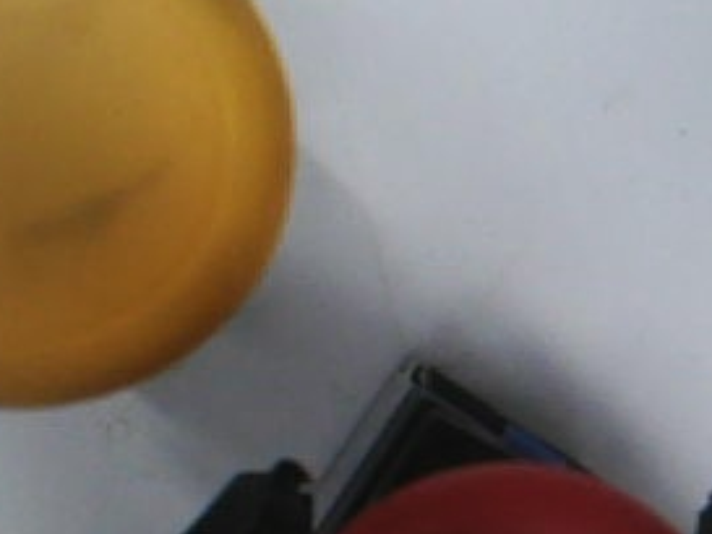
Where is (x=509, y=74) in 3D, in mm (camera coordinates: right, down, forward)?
(21, -26, 172)

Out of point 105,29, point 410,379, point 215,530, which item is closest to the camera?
point 105,29

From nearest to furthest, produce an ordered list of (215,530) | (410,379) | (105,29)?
(105,29) → (215,530) → (410,379)

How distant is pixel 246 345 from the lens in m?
0.169

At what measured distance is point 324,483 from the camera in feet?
0.550

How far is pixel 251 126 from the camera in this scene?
0.095m

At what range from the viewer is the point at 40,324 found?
9.3 centimetres

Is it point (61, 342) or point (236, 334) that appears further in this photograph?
point (236, 334)

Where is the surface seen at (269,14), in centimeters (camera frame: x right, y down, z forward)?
(-1.1, -3.3, 16.8)

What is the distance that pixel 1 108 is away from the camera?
0.302ft

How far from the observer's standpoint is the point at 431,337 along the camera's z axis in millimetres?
172

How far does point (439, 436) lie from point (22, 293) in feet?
0.224

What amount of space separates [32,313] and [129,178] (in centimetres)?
1.2

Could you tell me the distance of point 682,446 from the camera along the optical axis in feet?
0.580

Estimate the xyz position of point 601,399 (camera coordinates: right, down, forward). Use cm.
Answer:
(3.4, 1.9, 17.5)

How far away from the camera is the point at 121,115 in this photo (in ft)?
0.304

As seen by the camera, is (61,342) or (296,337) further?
(296,337)

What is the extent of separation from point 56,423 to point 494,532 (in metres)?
0.082

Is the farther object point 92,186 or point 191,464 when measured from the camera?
point 191,464

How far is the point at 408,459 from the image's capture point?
0.491 ft

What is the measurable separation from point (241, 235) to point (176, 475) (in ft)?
0.265

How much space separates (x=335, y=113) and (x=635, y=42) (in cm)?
4.3

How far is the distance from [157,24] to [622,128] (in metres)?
0.095
